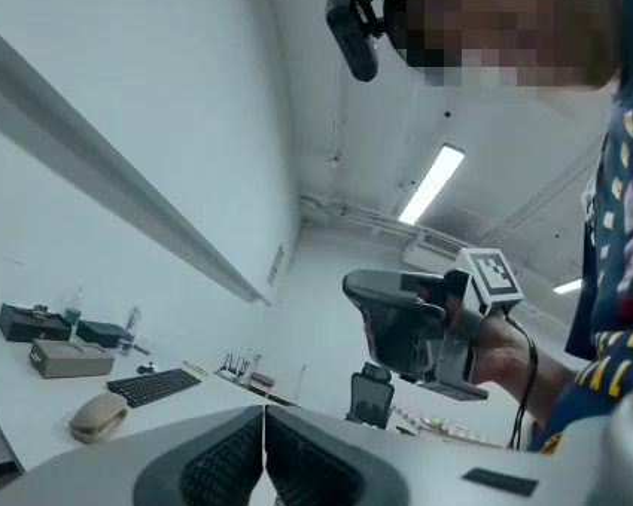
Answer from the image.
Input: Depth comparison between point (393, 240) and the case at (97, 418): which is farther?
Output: point (393, 240)
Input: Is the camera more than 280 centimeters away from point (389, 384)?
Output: No.
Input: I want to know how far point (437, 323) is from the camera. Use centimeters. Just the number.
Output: 22.1
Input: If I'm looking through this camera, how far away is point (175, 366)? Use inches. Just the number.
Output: 32.7
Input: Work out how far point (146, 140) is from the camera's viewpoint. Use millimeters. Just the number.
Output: 693
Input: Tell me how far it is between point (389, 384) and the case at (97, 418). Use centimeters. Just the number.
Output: 240.9
